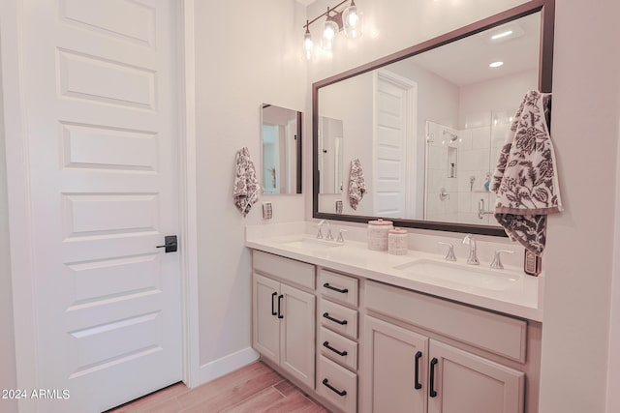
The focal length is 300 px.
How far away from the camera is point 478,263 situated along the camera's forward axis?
146 cm

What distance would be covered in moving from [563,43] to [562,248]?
0.54 meters

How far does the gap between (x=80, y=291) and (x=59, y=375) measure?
1.41 ft

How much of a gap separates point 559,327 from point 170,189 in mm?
1909

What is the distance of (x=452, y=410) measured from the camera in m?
1.13

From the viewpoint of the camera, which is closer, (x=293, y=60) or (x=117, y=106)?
(x=117, y=106)

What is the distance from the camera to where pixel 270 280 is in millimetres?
1989

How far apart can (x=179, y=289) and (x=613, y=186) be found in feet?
6.72

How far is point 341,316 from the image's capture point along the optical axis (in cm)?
153

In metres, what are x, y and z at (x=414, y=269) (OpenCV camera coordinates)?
(0.53, 0.32, 1.53)

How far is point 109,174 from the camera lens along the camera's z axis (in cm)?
164

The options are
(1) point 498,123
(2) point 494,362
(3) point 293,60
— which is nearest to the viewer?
(2) point 494,362

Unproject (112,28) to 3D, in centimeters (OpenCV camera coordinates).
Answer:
(-107, -97, 163)

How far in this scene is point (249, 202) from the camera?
2074 millimetres

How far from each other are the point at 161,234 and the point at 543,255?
6.11ft

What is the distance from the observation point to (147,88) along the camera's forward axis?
69.0 inches

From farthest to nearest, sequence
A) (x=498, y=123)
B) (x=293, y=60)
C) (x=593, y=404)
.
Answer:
(x=293, y=60), (x=498, y=123), (x=593, y=404)

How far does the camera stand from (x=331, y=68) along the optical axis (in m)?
2.25

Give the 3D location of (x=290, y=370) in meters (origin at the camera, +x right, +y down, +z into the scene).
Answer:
(-0.12, 1.02, 1.85)

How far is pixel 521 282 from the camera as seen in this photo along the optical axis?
1231 millimetres

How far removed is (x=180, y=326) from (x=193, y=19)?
6.29 ft

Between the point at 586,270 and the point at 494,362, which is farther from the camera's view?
the point at 494,362

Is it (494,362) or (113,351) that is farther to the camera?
(113,351)
